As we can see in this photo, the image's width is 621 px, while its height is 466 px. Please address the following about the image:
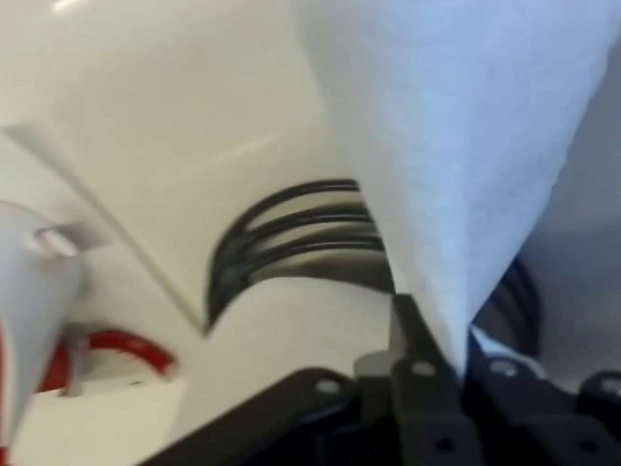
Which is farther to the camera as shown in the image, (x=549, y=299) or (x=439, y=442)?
(x=549, y=299)

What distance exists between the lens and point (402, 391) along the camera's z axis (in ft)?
0.385

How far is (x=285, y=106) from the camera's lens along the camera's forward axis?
274 mm

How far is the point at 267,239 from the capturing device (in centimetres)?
30.6

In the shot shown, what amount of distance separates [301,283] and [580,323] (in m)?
0.142

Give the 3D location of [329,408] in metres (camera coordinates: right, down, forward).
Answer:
(0.003, 0.029, 0.113)

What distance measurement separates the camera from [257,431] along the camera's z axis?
4.11 inches

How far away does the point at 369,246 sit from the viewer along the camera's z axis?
281mm

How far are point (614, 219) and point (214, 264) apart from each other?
6.92 inches

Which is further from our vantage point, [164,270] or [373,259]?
[164,270]

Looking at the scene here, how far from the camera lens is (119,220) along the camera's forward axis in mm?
332

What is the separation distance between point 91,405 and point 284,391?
385 millimetres

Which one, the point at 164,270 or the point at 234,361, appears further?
the point at 164,270

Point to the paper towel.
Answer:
(468, 92)

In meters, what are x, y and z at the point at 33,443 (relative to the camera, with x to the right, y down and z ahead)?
(-0.216, 0.164, 0.519)

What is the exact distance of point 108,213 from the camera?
0.331 m

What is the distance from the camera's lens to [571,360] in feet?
1.120

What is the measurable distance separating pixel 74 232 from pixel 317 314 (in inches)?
6.09
